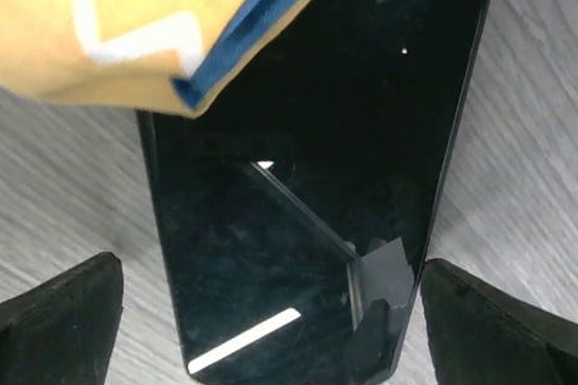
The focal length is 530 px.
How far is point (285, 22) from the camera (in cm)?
8.1
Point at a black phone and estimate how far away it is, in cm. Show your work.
Pixel: (298, 176)
Opposite edges: (191, 119), (441, 181)
Span in pixels = sqrt((441 - 191)**2 + (181 - 119)**2) = 258 px
Physical span ~ 6.3 cm
Depth = focal length * physical span / span in pixels = 530 * 6.3 / 258 = 12.9 cm
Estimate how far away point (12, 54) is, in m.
0.079
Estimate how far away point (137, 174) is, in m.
0.138
